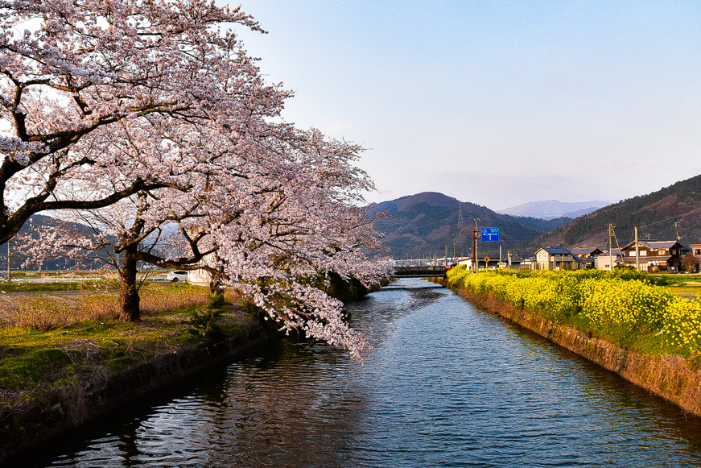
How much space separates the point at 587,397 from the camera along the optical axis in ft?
56.0

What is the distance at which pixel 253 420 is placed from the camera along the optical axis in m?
15.2

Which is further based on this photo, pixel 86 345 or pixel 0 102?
pixel 86 345

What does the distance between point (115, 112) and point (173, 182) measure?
252 cm

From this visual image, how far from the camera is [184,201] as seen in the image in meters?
19.9

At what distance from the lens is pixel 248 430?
14.3 meters

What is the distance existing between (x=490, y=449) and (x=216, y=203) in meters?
10.7

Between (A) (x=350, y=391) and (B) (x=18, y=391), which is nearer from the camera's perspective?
(B) (x=18, y=391)

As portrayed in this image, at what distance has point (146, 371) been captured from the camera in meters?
18.1

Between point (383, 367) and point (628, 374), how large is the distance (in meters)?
9.38

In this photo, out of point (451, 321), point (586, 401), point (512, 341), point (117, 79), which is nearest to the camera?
point (117, 79)

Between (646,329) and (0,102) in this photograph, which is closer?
(0,102)

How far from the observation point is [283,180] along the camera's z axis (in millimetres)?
15316

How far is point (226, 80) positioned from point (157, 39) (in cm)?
216

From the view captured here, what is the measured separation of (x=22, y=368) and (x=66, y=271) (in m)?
7.97

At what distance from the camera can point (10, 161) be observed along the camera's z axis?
13.7 metres

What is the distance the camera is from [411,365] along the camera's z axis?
22.6 meters

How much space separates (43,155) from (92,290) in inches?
471

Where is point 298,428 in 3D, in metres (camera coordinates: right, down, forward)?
(-1.42, 5.28, 14.29)

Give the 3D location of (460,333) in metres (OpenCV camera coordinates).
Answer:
(6.84, 6.17, 32.22)

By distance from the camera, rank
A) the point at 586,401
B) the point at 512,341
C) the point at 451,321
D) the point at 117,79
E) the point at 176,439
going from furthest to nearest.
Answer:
1. the point at 451,321
2. the point at 512,341
3. the point at 586,401
4. the point at 176,439
5. the point at 117,79

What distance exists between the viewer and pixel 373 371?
2137cm

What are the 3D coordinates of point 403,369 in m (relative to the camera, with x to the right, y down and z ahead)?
(2.22, 5.63, 21.78)
